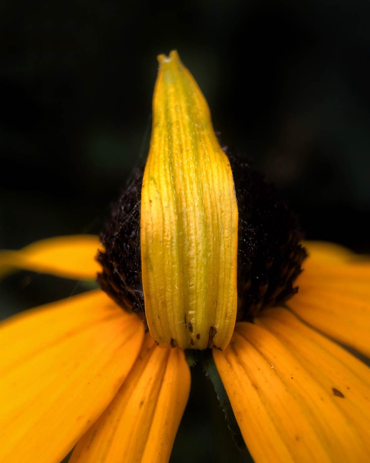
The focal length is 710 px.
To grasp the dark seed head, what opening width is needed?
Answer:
1.7 cm
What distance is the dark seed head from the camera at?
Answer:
5.7 cm
